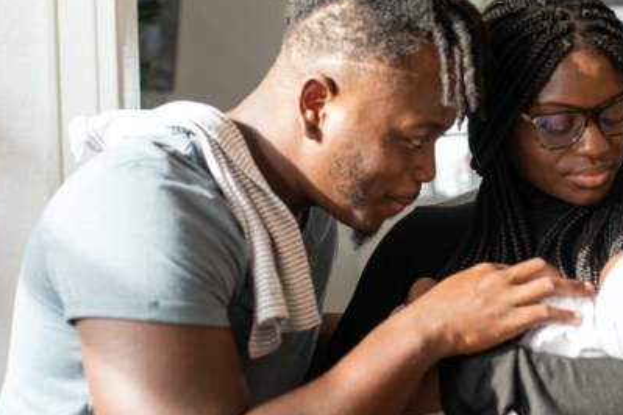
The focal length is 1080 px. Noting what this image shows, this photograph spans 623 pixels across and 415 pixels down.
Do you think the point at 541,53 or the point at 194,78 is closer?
the point at 541,53

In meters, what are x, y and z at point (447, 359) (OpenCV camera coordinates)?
(0.15, 0.17, 1.18)

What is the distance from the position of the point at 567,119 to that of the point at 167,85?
17.2ft

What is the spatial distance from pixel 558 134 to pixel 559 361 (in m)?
0.41

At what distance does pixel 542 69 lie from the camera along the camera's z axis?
4.77 ft

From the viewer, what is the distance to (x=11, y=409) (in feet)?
4.08

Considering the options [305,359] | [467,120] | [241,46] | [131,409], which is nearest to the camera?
[131,409]

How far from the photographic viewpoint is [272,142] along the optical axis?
1.29 m

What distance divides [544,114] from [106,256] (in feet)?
2.22

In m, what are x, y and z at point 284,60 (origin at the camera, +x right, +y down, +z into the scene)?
(-0.03, -0.18, 1.32)

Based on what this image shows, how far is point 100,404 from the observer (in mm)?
1009

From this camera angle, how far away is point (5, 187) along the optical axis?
225 cm

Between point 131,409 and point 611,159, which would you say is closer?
point 131,409

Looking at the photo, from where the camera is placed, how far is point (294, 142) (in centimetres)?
127

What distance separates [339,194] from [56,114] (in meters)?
1.09

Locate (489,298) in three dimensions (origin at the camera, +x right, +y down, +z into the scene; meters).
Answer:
(0.19, 0.10, 1.11)

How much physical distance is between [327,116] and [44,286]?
14.2 inches

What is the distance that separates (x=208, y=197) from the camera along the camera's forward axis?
1.11m

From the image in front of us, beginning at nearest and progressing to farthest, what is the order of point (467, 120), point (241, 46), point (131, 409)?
point (131, 409) → point (467, 120) → point (241, 46)

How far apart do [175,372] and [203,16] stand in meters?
6.22

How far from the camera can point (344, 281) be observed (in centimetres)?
681

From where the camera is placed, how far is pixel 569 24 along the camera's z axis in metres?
1.46

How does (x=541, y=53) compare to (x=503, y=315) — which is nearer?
(x=503, y=315)
